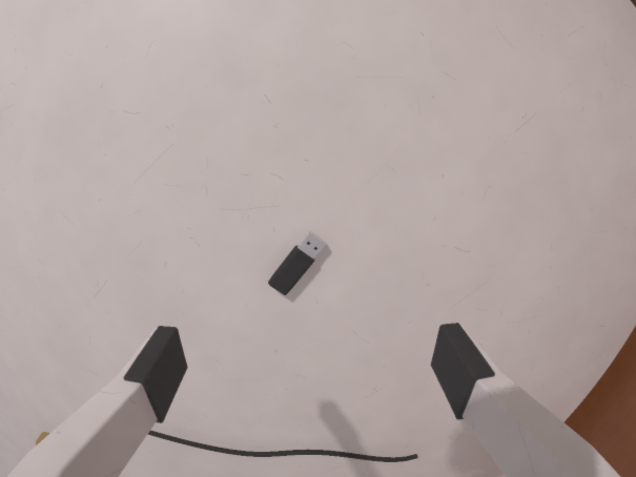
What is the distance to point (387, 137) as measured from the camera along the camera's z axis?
17.2cm

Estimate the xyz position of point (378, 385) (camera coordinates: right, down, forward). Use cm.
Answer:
(4.9, 11.6, 22.9)

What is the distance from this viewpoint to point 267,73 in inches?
6.21

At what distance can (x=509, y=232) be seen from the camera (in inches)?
7.61

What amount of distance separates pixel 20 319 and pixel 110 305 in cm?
13.6

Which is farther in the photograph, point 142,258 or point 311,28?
point 142,258

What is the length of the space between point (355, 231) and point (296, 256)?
3.8 cm

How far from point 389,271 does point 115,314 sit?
0.203 meters

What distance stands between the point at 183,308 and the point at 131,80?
6.07 inches

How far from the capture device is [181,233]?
0.184 metres

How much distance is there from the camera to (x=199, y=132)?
0.166 metres

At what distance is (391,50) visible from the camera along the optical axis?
0.156 m

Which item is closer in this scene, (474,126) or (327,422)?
(474,126)

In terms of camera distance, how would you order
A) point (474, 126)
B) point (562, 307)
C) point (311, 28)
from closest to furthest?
point (311, 28) → point (474, 126) → point (562, 307)

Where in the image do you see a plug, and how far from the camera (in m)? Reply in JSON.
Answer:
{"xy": [296, 264], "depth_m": 0.186}

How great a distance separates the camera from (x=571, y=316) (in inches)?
8.77

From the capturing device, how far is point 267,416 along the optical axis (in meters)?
0.236

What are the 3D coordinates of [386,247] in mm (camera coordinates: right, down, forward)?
(42, 5, 193)
